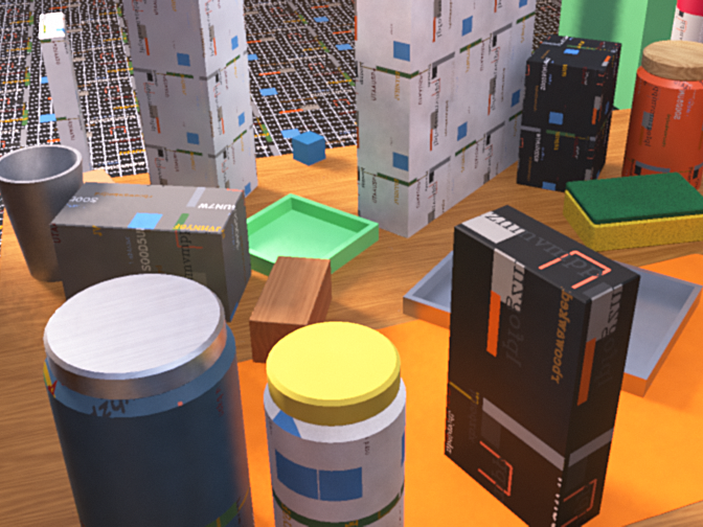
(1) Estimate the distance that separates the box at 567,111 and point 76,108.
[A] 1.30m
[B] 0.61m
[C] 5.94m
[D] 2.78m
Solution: [A] 1.30m
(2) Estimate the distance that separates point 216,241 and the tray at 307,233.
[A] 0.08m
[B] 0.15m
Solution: [B] 0.15m
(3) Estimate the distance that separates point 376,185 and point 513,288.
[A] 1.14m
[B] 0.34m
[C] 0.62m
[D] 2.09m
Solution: [B] 0.34m
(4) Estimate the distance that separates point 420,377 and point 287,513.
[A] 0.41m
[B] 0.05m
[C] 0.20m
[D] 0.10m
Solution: [C] 0.20m
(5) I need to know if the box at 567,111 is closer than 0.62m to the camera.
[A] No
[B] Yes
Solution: [A] No
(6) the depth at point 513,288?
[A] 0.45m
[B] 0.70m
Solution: [A] 0.45m
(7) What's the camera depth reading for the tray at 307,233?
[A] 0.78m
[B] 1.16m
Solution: [A] 0.78m
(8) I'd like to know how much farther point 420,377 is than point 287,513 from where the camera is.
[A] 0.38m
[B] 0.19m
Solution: [B] 0.19m
